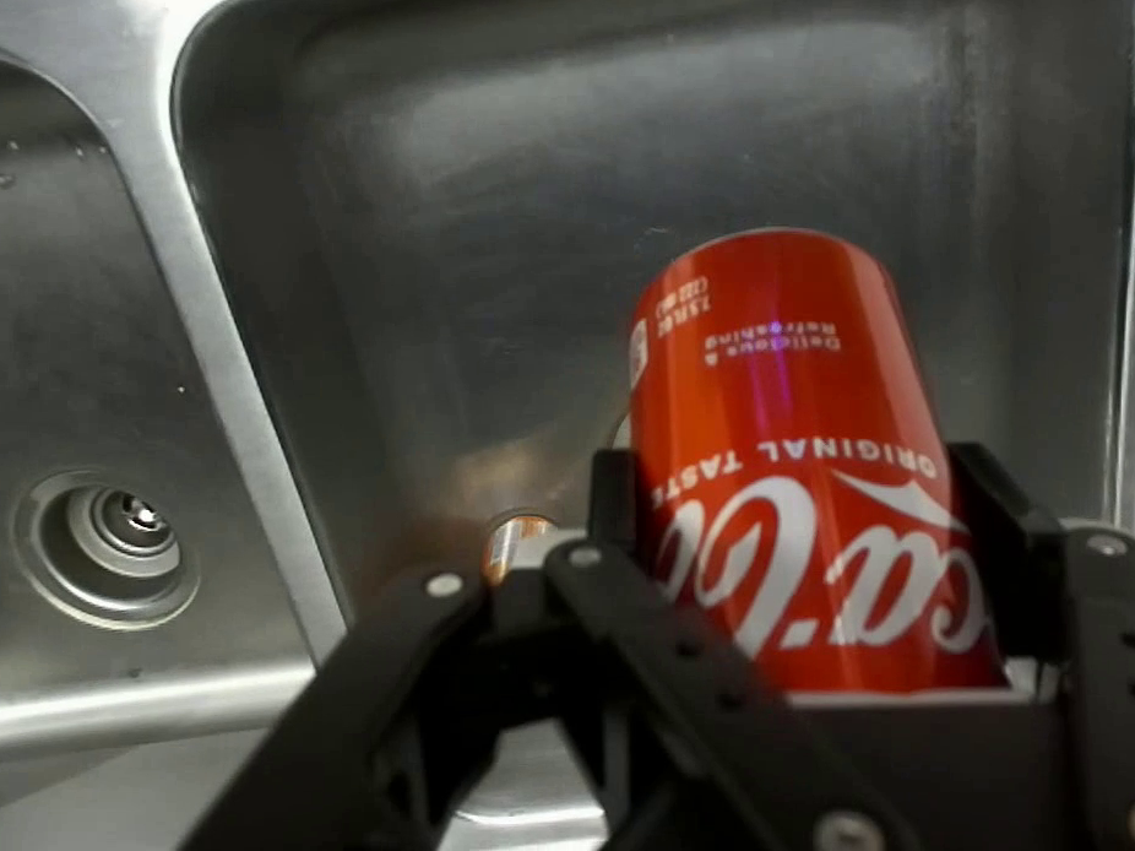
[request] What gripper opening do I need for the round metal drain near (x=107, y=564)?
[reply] 11.5 cm
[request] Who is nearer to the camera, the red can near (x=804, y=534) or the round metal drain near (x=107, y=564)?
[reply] the red can
